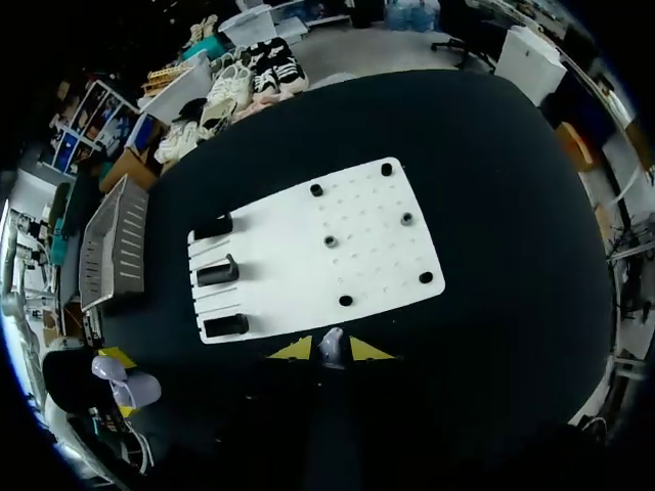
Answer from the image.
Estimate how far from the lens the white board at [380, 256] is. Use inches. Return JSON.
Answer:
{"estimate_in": 8.2}
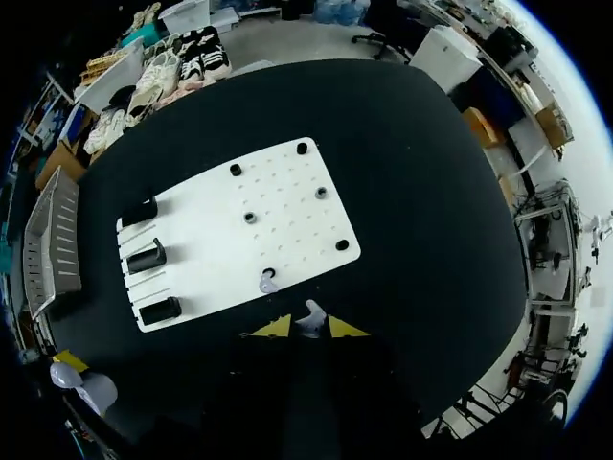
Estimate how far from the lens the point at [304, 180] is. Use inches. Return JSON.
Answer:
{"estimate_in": 8.7}
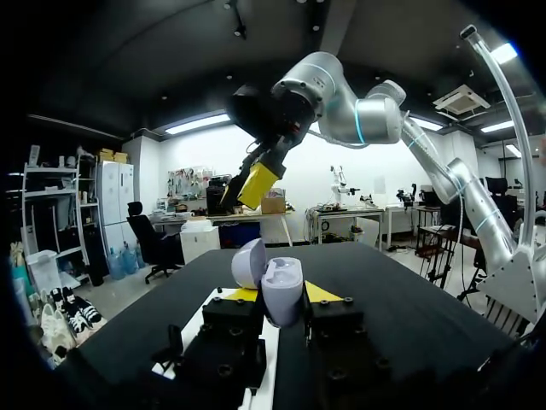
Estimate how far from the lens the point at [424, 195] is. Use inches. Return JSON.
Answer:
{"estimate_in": 85.1}
